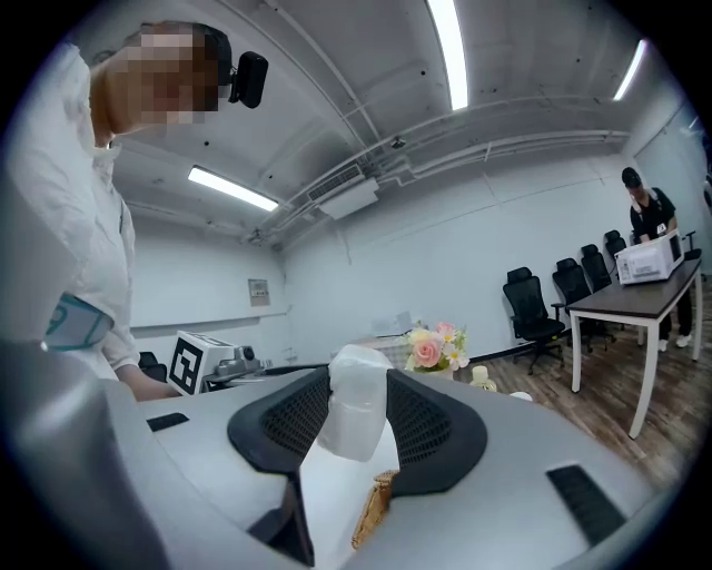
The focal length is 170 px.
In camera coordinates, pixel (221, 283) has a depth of 2.39 m.
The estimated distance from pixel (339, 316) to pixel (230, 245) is 2.44 m.
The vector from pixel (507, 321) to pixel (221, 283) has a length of 4.39 m.
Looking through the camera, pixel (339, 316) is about 2.92 m away.
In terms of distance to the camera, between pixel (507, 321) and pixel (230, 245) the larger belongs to pixel (230, 245).
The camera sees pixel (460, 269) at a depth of 2.12 m.
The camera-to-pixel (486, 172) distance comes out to 1.90 m.
